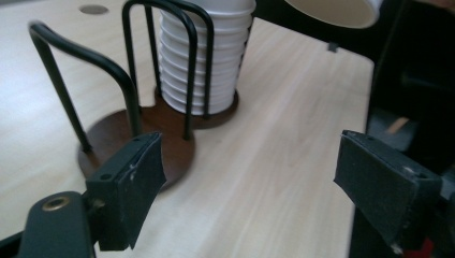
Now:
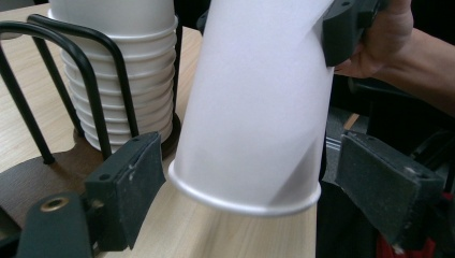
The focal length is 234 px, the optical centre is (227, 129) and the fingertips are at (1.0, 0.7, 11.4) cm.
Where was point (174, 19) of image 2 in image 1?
[253, 3]
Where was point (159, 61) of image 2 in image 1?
[236, 37]
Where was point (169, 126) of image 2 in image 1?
[232, 95]
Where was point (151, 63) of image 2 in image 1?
[231, 38]
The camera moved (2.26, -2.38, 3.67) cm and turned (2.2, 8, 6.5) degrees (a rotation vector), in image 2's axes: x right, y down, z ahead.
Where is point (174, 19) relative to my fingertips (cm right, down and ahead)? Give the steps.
Match in image 1: (253, 3)
Lens distortion: small
With the camera's turn undone = (253, 3) rotated by (-2.2, -8, -6.5) degrees = (206, 14)
Shift in x = 206 - 174 = 32 px
Pixels from centre = 206 - 227 = -21 px
Depth = (focal length · move right - pixels from centre · move ahead) / shift = (234 · 2.26 - (-21) · 3.67) / 32 = (528.84 - (-77.07)) / 32 = 605.91 / 32 = 18.9 cm
Right of the camera = (x - centre x) · depth / focal length = (174 - 227) · 18.9 / 234 = -4.3 cm
Down from the camera = (y - centre y) · depth / focal length = (19 - 129) · 18.9 / 234 = -8.9 cm
Offset = (right, down, depth) - fingertips = (-4.3, -8.9, 18.9) - (1.0, 0.7, 11.4) = (-5.3, -9.6, 7.5) cm
Would closing now pinch that exact spot? no
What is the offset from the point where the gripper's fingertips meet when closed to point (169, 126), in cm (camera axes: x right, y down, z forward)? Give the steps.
Match in image 1: (232, 95)
Lens distortion: small
With the camera's turn undone = (232, 95) rotated by (-2.2, -8, -6.5) degrees = (196, 105)
Shift in x = 196 - 169 = 27 px
Pixels from centre = 196 - 227 = -31 px
Depth = (focal length · move right - pixels from centre · move ahead) / shift = (234 · 2.26 - (-31) · 3.67) / 27 = (528.84 - (-113.77)) / 27 = 642.61 / 27 = 23.8 cm
Right of the camera = (x - centre x) · depth / focal length = (169 - 227) · 23.8 / 234 = -5.9 cm
Down from the camera = (y - centre y) · depth / focal length = (126 - 129) · 23.8 / 234 = -0.3 cm
Offset = (right, down, depth) - fingertips = (-5.9, -0.3, 23.8) - (1.0, 0.7, 11.4) = (-6.9, -1.0, 12.4) cm
Would closing now pinch that exact spot? no
